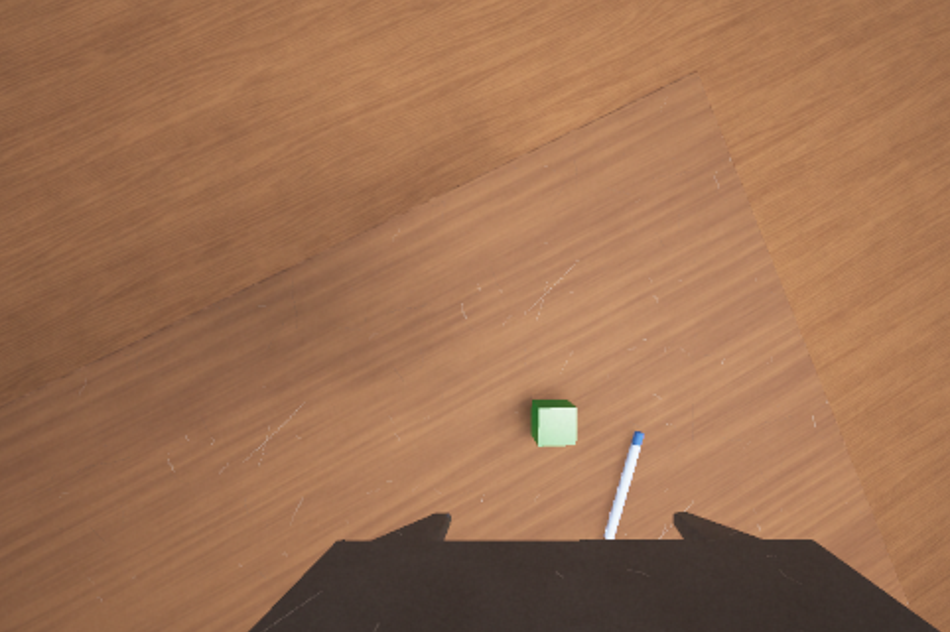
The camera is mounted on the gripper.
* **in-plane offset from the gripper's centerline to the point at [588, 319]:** right by 3 centimetres, up by 8 centimetres
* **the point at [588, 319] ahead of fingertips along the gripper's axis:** 20 centimetres
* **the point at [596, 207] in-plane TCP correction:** right by 4 centimetres, up by 17 centimetres
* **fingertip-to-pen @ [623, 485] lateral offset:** right by 7 centimetres
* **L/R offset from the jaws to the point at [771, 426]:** right by 21 centimetres
